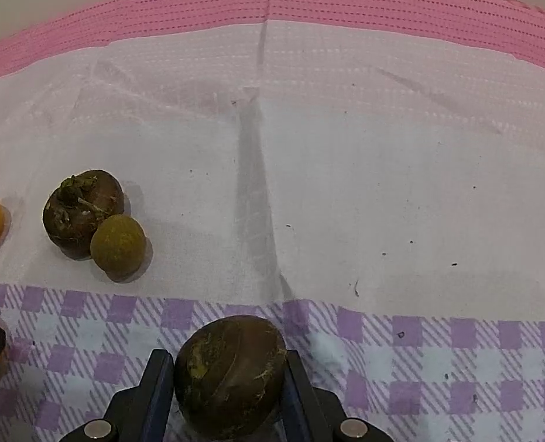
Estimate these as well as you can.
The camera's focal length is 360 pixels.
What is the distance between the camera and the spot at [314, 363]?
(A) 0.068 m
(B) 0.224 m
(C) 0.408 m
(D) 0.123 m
D
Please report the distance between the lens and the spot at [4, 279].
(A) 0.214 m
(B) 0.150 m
B
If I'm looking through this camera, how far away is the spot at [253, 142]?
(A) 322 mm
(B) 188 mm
B
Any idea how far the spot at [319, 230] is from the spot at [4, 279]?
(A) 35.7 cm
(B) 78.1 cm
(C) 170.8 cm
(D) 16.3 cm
D
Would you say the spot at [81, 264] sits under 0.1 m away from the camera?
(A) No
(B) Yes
A
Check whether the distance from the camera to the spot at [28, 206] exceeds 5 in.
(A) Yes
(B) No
A
